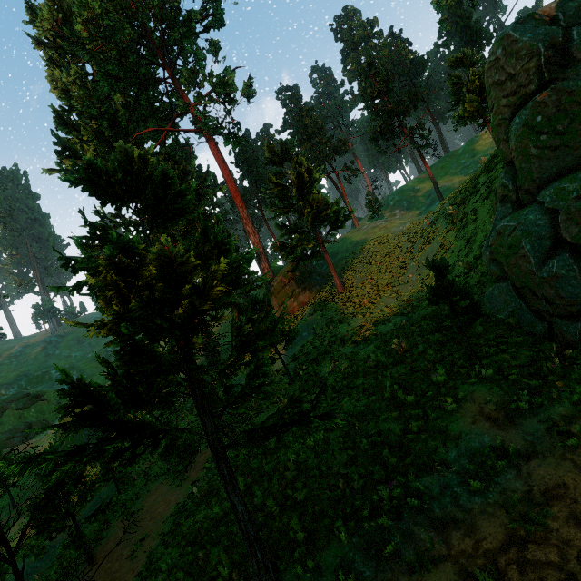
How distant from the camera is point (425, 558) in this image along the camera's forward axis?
19.2ft

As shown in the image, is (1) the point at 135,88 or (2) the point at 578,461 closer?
(2) the point at 578,461

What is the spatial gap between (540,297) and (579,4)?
35.8 feet

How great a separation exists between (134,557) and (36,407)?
5119 cm

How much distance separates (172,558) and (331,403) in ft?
27.1

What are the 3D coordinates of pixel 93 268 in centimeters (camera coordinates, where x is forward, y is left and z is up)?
(698, 473, 53)

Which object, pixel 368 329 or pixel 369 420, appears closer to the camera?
pixel 369 420

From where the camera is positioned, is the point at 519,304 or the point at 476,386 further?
the point at 519,304

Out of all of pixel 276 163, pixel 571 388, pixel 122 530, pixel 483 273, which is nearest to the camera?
pixel 571 388

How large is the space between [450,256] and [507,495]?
14.8 m

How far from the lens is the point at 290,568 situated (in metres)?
6.64

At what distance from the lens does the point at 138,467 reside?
843 inches

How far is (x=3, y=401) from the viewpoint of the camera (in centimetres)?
4681

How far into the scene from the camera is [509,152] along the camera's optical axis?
12.1 metres

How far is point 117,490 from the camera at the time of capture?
761 inches

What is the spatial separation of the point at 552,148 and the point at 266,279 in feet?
36.1

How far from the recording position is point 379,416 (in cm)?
970

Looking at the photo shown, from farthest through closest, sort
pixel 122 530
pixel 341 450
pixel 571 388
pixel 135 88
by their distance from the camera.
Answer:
pixel 135 88 → pixel 122 530 → pixel 341 450 → pixel 571 388

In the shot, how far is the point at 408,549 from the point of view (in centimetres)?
604

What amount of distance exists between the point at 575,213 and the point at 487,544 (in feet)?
29.7

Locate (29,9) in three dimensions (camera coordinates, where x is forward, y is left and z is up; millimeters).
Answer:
(39438, 35432, 38143)

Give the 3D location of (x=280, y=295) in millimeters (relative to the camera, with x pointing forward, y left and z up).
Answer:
(35469, 1164, -610)

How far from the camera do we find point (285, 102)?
67.6m
